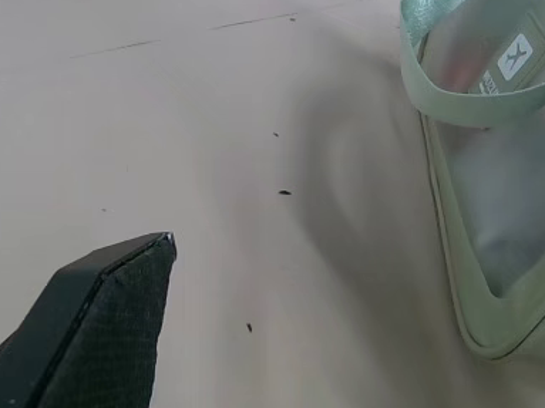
Operator: depth check: the spot at column 478, row 108 vs the point at column 177, row 64, which is farther
Robot: The point at column 177, row 64.
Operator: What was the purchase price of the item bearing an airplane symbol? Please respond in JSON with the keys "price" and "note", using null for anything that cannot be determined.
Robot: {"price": null, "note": "The purchase price cannot be determined from the photo."}
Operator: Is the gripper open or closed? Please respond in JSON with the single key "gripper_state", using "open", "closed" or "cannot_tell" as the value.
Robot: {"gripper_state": "cannot_tell"}
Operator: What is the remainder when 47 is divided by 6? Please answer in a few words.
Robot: The remainder is five.
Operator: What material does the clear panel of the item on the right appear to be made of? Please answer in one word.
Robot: Plastic
